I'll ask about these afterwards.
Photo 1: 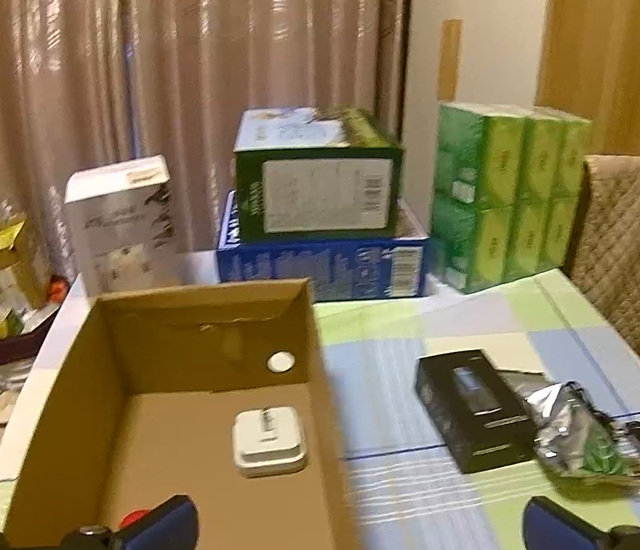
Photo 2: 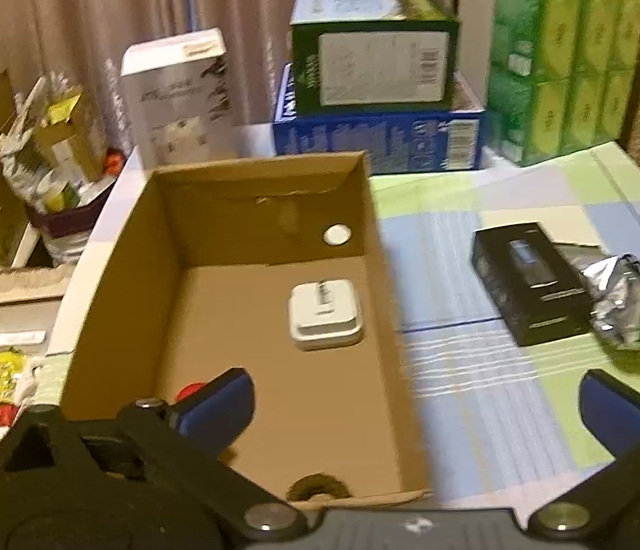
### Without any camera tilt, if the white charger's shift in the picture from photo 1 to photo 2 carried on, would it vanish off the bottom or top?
Top.

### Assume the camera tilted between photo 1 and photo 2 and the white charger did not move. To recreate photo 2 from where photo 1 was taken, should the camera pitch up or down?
Down.

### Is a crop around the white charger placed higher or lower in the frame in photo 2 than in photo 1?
Higher.

